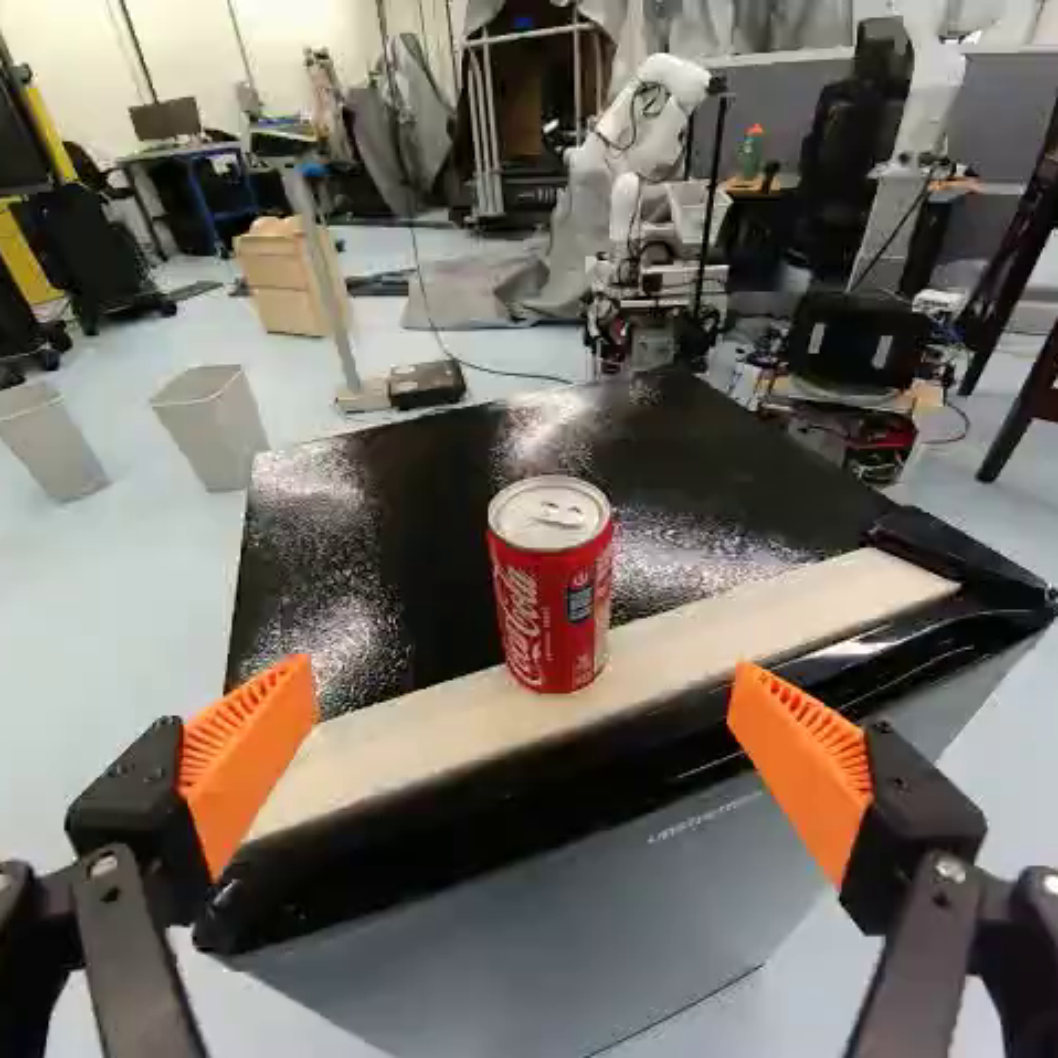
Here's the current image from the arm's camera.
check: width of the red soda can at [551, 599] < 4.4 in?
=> yes
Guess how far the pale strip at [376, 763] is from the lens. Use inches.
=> Its depth is about 10.5 in.
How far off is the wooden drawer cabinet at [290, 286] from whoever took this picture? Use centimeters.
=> Estimated at 316.7 cm.
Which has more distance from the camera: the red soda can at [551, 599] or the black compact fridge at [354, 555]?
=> That's the black compact fridge.
